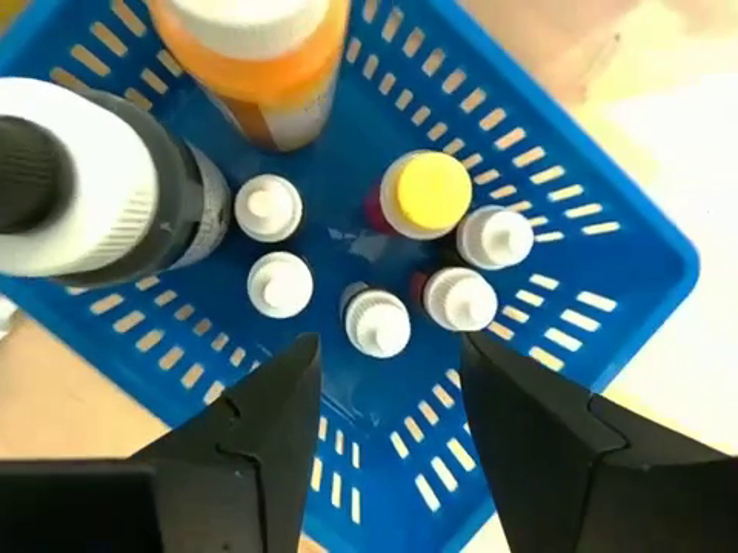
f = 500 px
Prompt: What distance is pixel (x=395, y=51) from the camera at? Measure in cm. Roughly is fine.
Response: Somewhere near 13 centimeters.

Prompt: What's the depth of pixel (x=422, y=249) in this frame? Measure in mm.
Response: 169 millimeters or so.

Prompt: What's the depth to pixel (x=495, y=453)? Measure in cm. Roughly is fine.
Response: 9 centimeters from the camera.

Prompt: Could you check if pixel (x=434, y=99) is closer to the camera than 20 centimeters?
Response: Yep

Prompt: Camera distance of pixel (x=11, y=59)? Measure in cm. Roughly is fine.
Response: It's about 10 centimeters away.

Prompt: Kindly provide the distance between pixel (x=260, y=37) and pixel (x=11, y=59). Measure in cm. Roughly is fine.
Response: Somewhere around 6 centimeters.

